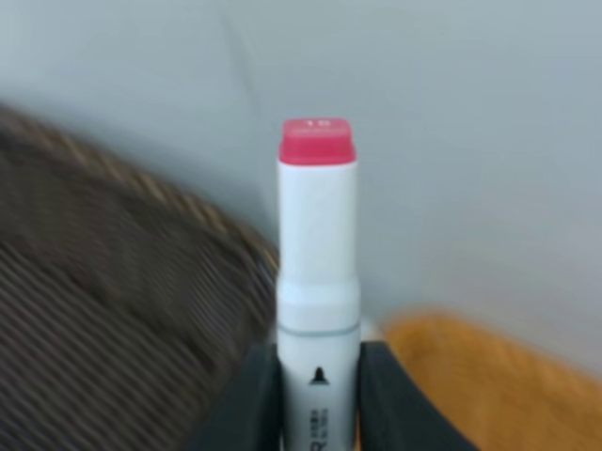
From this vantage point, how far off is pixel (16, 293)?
Along the camera's viewing axis, pixel (16, 293) is 41.4 centimetres out.

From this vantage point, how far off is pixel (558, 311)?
Along the camera's viewing axis, pixel (558, 311) is 28.8 centimetres out.

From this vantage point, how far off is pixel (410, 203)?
Along the camera's viewing axis, pixel (410, 203) is 29.7 centimetres out.

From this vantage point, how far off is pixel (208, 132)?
Along the camera's viewing axis, pixel (208, 132) is 35.2 centimetres out.

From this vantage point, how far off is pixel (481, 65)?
Along the camera's viewing axis, pixel (481, 65) is 24.6 centimetres out.

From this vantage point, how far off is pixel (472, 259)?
Along the camera's viewing axis, pixel (472, 259) is 29.5 centimetres out.

